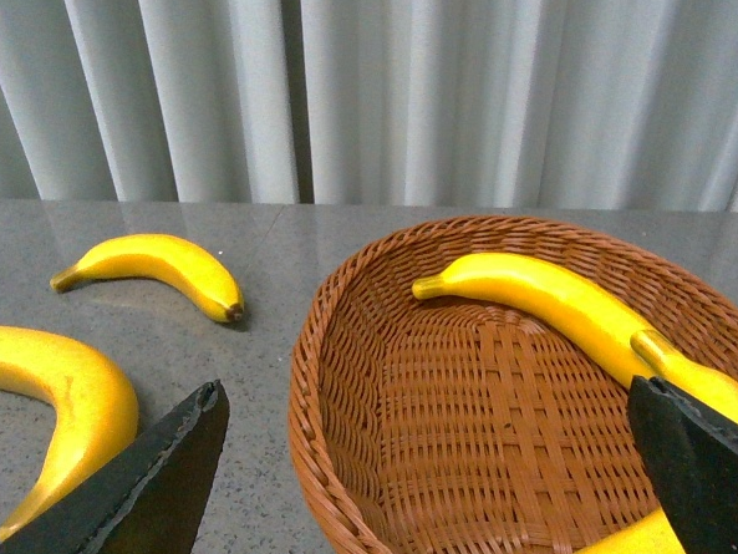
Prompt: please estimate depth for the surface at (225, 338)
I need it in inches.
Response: 15.0 in

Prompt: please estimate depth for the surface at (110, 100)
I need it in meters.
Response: 0.580 m

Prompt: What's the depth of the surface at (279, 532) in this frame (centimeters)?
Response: 24.2 cm

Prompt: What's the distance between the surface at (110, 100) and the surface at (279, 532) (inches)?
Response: 21.3 in

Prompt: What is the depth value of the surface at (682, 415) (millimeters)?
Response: 85 mm

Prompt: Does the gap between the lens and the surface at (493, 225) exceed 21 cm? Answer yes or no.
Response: Yes

